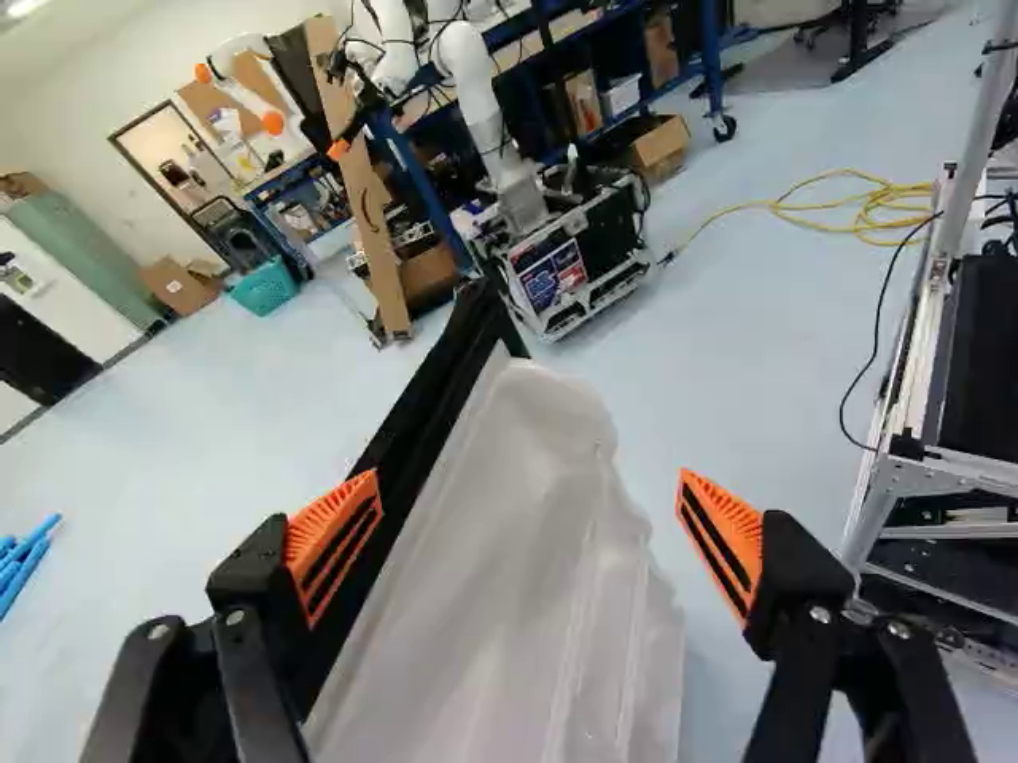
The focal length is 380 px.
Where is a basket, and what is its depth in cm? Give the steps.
Pixel: (266, 286)
Edges: (242, 304), (288, 273)
Apparent span = sqrt((288 - 242)^2 + (304 - 273)^2) = 55 px
Physical span: about 48.7 cm
Depth = focal length * physical span / apparent span = 380 * 48.7 / 55 = 336.5 cm
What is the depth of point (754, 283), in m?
1.357
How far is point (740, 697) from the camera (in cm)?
63.6
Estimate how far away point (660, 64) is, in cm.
197.4
